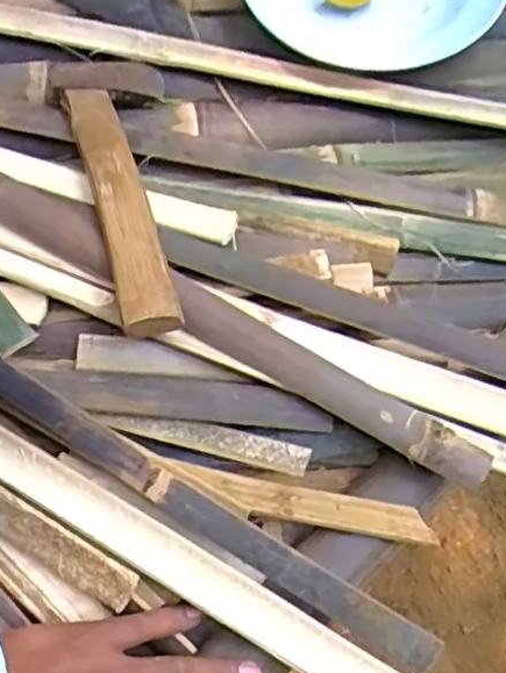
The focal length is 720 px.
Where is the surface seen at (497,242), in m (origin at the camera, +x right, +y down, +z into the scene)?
(0.180, -0.068, 0.550)

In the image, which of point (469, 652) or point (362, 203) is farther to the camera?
point (469, 652)

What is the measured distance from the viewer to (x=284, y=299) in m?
0.494

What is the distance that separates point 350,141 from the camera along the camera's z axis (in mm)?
601

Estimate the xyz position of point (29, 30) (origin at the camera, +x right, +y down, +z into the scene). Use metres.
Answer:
(-0.186, -0.253, 0.618)

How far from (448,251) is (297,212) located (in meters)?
0.116

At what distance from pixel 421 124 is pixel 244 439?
309 mm

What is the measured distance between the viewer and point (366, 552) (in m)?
0.442

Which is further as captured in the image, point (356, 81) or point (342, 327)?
point (356, 81)

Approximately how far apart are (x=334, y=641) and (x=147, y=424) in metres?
0.177

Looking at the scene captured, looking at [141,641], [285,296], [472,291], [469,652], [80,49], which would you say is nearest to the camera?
[141,641]

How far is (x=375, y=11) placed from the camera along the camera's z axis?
64.8 centimetres

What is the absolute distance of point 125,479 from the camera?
1.420ft

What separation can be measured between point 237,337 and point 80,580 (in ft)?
0.597

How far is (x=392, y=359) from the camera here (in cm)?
49.1

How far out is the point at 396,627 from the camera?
1.305 feet

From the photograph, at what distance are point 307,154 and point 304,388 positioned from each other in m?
0.215

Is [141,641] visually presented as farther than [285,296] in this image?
No

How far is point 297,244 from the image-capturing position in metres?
0.532

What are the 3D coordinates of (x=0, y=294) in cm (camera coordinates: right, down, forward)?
(-17.1, -2.8, 48.7)

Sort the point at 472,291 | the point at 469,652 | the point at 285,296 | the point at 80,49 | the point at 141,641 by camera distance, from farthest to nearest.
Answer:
the point at 469,652, the point at 80,49, the point at 472,291, the point at 285,296, the point at 141,641

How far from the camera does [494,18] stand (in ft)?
1.989

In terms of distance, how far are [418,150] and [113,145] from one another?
9.51 inches
